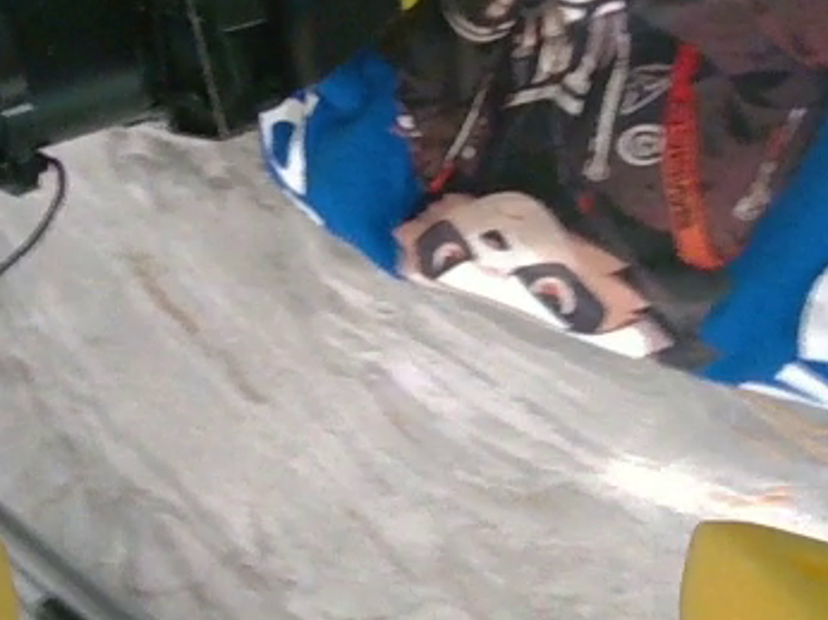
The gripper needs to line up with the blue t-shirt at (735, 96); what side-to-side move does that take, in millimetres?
89 mm right
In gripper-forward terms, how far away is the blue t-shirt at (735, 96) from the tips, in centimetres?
13.3 cm
